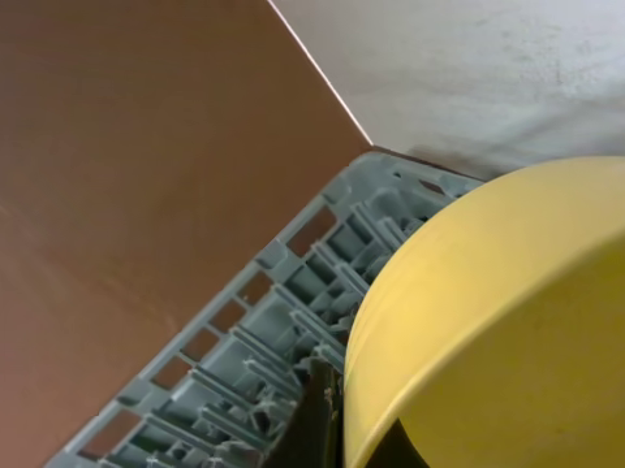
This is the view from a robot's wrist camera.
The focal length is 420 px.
The additional distance from the camera to the surface at 370,61, beyond the surface at 350,417, is forty centimetres.
The surface at 397,73 is at a depth of forty-four centimetres.
In the depth comparison of the surface at 159,220 and the surface at 332,343, the closer one is the surface at 332,343.
The straight-line distance between the surface at 350,417 and the surface at 159,220 is fifty-eight centimetres.
Of the surface at 473,70 and the surface at 26,33, the camera is farther from the surface at 26,33.
